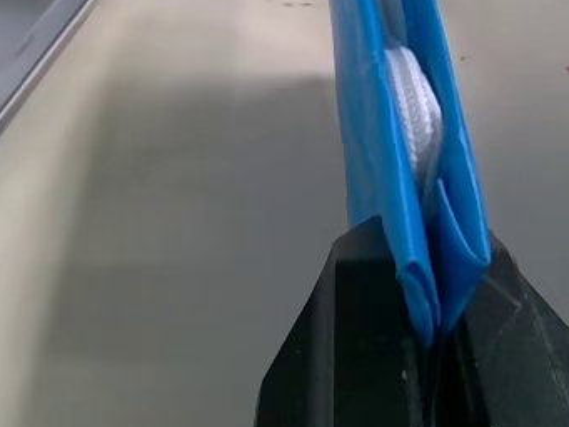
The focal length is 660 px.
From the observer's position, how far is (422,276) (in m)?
0.068

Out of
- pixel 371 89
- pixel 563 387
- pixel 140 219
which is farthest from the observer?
pixel 140 219

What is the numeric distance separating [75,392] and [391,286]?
0.094 m

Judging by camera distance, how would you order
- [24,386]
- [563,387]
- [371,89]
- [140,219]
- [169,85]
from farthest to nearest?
[169,85]
[140,219]
[24,386]
[371,89]
[563,387]

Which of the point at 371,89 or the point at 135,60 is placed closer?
the point at 371,89

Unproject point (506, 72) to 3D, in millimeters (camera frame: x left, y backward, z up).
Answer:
(-89, -253, 56)

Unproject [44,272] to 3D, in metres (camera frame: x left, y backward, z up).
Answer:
(0.058, -0.167, -0.014)

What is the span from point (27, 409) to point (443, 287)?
0.102m

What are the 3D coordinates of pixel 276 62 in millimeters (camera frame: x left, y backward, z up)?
(3, -249, 57)

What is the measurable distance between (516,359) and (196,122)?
167 mm

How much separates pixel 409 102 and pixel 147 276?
0.102 m

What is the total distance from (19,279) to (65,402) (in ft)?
0.127

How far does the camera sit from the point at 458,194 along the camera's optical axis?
0.074 metres

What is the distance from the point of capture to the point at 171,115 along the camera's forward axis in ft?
0.721

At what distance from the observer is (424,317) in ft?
0.225

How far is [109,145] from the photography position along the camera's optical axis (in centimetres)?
20.6

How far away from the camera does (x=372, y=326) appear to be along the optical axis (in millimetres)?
66

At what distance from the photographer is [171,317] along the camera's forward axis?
0.157 meters

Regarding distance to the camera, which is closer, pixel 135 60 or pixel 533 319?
pixel 533 319

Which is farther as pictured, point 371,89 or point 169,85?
point 169,85

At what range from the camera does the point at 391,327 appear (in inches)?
2.60

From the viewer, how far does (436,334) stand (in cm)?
7.0
